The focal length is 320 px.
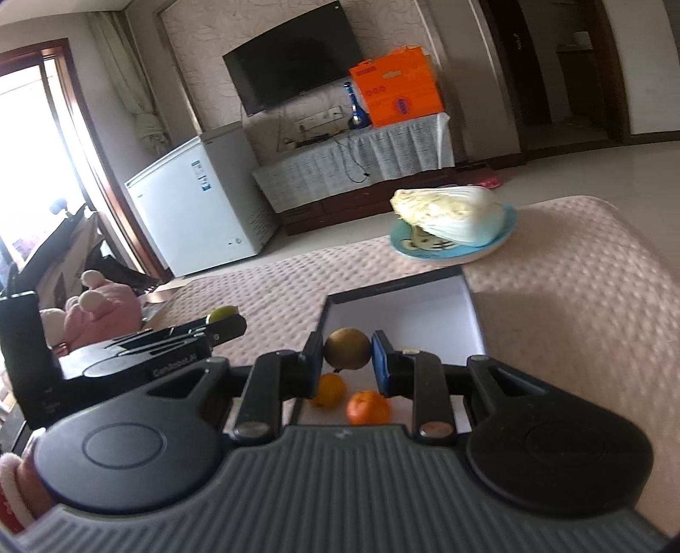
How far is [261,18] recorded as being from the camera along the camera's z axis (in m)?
1.669

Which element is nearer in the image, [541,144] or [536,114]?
[541,144]

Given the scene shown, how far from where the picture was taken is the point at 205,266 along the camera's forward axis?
209.3cm

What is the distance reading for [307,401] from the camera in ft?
0.930

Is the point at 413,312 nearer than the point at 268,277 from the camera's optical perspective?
Yes

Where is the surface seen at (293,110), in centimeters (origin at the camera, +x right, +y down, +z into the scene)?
(-36.1, -106.0, 202.2)

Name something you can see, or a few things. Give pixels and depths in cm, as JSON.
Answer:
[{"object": "brown round fruit", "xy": [348, 346], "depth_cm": 12.9}, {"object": "green fruit", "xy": [221, 314], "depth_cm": 25.1}, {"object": "pink plush toy", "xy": [102, 310], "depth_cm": 49.7}]

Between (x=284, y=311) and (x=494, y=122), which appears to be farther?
(x=494, y=122)

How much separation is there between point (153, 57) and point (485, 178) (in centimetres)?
273.9

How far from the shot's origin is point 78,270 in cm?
98.8

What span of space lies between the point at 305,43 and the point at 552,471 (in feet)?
7.245

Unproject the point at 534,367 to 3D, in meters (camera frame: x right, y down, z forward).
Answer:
(0.174, 0.097, 0.240)

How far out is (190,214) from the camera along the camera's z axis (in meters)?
1.878

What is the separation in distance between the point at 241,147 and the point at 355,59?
0.963 m

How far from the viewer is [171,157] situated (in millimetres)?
1672

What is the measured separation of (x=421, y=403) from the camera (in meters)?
0.067

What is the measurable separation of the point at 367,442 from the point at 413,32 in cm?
216.8

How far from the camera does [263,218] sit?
2.089 meters
